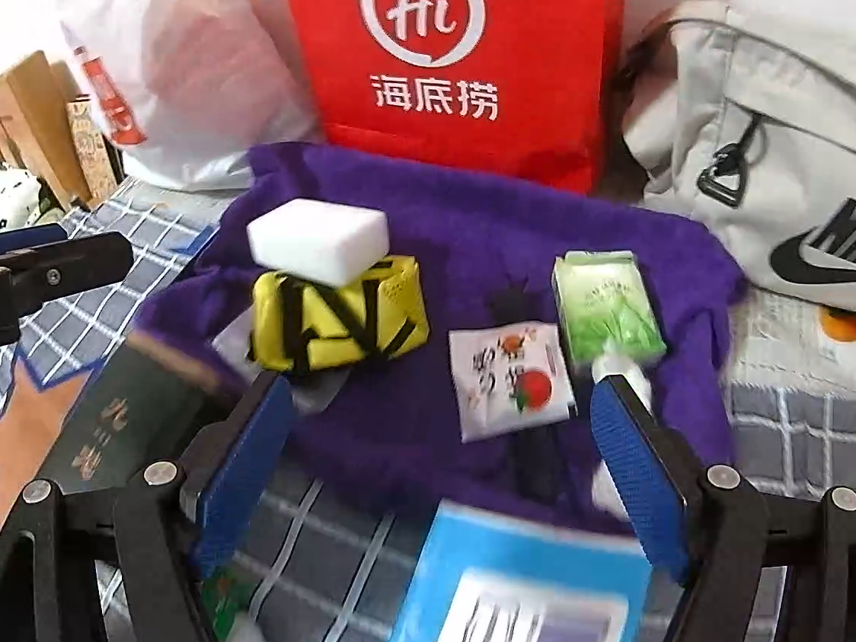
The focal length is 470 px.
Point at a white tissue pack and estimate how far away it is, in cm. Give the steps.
Position in the image: (508, 381)
Endpoints: (455, 387), (566, 370)
Size in the image = √((566 − 455)² + (387 − 370)²) = 112 px
Physical size ≈ 6.1 cm
Distance from the camera = focal length × physical size ÷ size in the image = 470 × 6.1 ÷ 112 = 25.6 cm
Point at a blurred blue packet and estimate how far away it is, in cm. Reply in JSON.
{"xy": [508, 611], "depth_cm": 12.8}
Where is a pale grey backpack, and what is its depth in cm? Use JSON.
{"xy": [828, 172], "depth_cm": 20.8}
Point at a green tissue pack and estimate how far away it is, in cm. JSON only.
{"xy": [606, 305], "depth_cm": 24.8}
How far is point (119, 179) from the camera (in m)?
0.71
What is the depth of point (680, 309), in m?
0.25
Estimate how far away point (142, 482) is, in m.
0.06
